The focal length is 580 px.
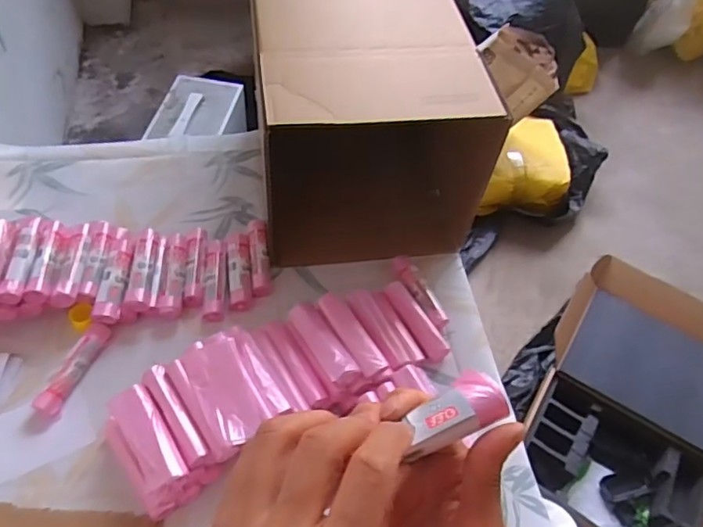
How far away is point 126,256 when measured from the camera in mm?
769

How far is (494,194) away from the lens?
1.45 metres

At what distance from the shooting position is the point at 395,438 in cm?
25.5

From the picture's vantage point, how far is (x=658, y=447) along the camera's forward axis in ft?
3.92

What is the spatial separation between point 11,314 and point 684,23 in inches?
87.66

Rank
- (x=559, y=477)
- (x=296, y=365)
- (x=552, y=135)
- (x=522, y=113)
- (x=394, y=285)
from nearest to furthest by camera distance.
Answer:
(x=296, y=365) → (x=394, y=285) → (x=559, y=477) → (x=522, y=113) → (x=552, y=135)

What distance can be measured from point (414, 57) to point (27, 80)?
106.7cm

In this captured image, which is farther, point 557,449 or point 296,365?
point 557,449

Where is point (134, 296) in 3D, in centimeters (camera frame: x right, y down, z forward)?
(-27.9, 4.3, 73.9)

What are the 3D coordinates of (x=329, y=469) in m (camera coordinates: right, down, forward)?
(-0.009, 0.085, 0.237)

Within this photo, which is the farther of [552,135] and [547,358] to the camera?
[552,135]

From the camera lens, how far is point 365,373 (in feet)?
2.26

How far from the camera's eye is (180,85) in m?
1.31

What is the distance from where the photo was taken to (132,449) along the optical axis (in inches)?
23.64

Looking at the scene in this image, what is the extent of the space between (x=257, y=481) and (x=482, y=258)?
1258mm

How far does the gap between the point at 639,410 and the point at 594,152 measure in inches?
28.36

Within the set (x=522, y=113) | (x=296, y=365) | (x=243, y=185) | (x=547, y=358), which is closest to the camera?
(x=296, y=365)

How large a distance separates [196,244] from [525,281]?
32.21 inches

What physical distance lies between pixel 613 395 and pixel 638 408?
2.12 inches

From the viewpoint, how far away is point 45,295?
0.70 meters

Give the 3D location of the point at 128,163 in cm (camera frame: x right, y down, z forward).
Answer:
(-35.4, -15.9, 91.5)

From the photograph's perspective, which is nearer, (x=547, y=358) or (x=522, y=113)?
(x=547, y=358)

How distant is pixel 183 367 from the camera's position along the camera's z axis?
24.93 inches
